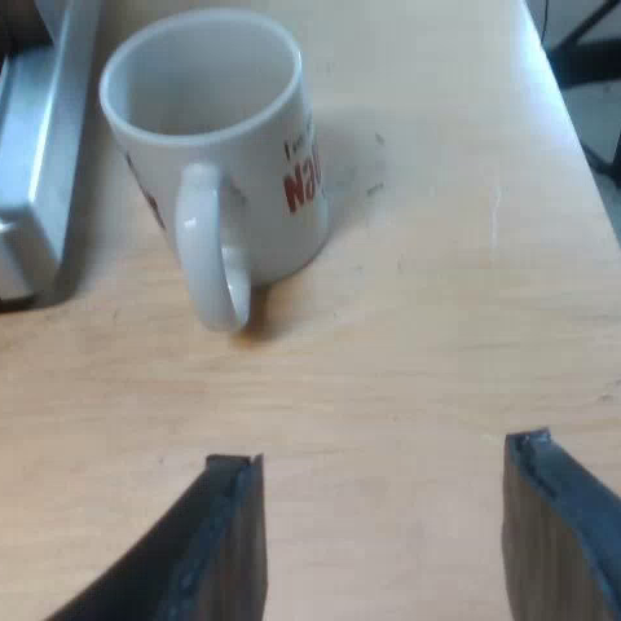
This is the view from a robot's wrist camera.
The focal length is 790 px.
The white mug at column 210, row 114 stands 9 centimeters high.
